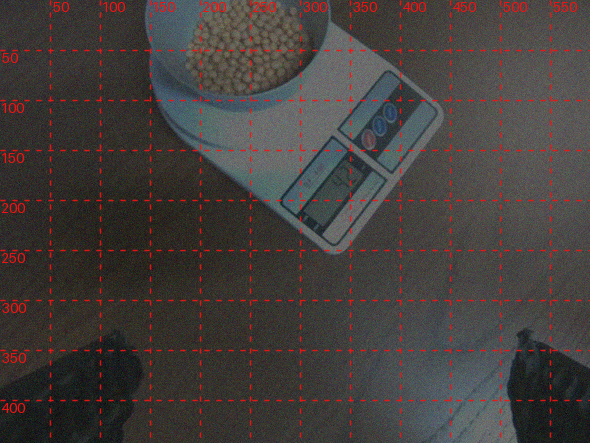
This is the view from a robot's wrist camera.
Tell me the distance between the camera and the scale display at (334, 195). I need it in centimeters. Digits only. 30.5
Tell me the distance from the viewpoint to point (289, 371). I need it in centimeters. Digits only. 29.9
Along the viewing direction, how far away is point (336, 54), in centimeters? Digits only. 31.9
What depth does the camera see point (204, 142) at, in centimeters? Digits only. 29.7
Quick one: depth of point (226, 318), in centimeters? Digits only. 30.8
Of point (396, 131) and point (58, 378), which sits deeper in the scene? point (396, 131)
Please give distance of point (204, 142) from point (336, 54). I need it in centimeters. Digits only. 12.6
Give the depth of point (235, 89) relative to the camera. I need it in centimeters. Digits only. 28.8
